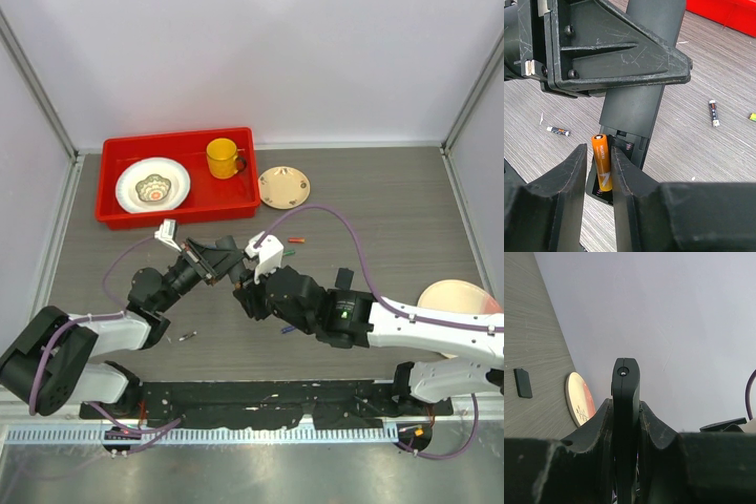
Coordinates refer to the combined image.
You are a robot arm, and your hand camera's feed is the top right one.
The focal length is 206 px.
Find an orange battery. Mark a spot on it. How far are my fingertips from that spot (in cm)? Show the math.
Where the fingertips would meet: pixel (598, 150), depth ≈ 14.9 cm
Orange battery: pixel (602, 160), depth ≈ 14.1 cm
Forward = object depth - fingertip depth = 14.1 - 14.9 = -0.8 cm
Right of the fingertips ≈ 0.3 cm
Down from the fingertips ≈ 0.6 cm
Distance = √(forward² + right² + down²) = √((-0.8)² + 0.3² + 0.6²) = 1.0 cm
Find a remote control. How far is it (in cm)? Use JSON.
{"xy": [635, 107], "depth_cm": 13.6}
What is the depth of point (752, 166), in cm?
29.8
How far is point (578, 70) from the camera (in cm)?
14.1
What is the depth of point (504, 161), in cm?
37.6
